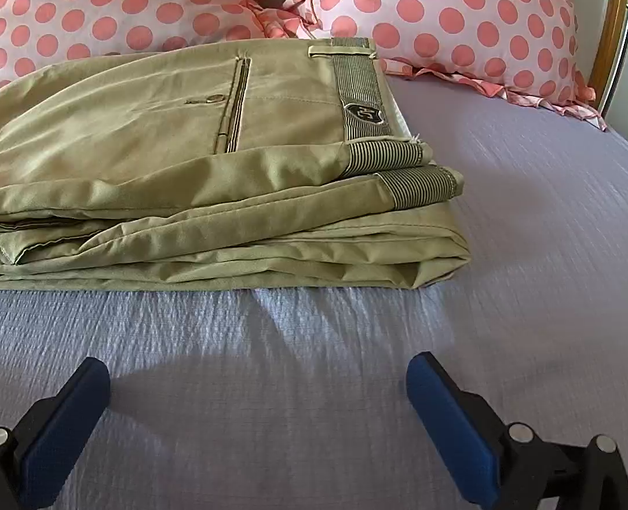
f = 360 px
### Give an estimate of the distance between point 181,366 and point 9,257. Report lengths in millimeters.
81 millimetres

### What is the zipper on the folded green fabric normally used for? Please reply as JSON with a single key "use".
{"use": "opening and closing a pocket or other opening"}

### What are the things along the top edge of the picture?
Polka-dot pillows with ruffled edges

### Which is nearest the camera out of the bed at 260,403 and point 267,69?
the bed at 260,403

### How far is the pants at 167,172 from the bed at 260,403? Report lengths in millimeters.
90 millimetres

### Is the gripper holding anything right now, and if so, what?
No, it's holding nothing

